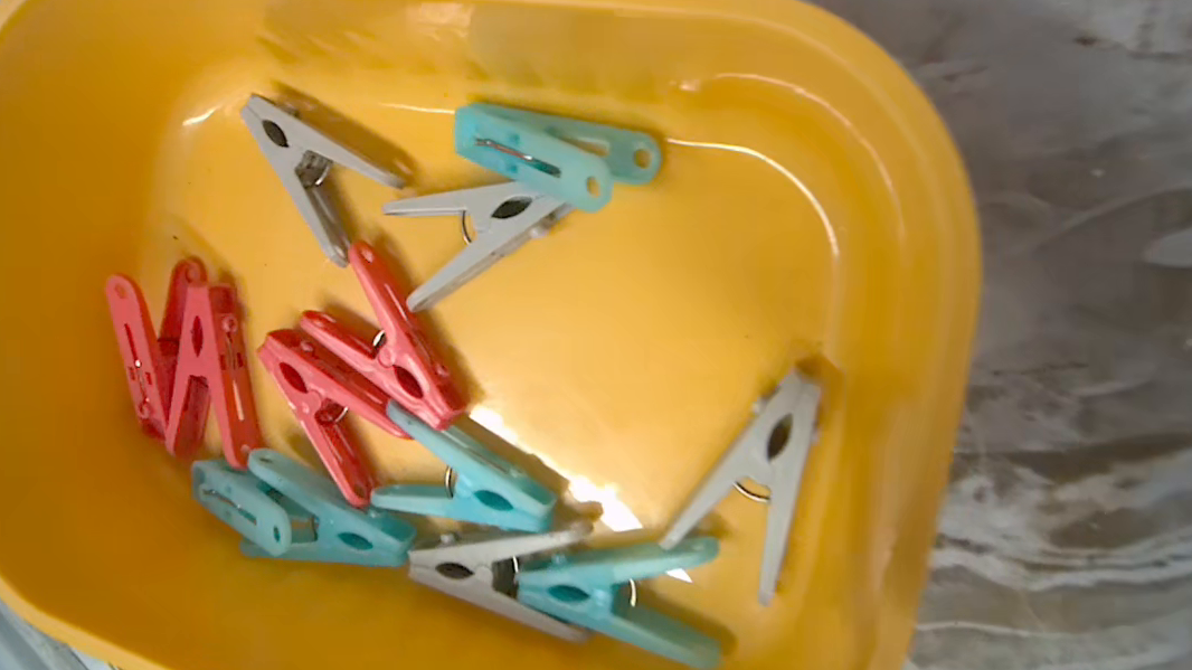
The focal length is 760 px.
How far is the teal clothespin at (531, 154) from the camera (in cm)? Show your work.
Physical span ≈ 5.5 cm
Endpoints: (455, 139), (651, 179)
Apparent span = sqrt((651 - 455)^2 + (179 - 139)^2) = 200 px
Depth = focal length * physical span / apparent span = 760 * 5.5 / 200 = 20.9 cm
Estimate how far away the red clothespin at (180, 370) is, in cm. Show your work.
Physical span ≈ 3.9 cm
Endpoints: (129, 382), (244, 356)
Apparent span = sqrt((244 - 129)^2 + (382 - 356)^2) = 118 px
Depth = focal length * physical span / apparent span = 760 * 3.9 / 118 = 25.1 cm
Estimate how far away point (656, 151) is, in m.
0.20
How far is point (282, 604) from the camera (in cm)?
21.8
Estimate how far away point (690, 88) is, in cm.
18.0
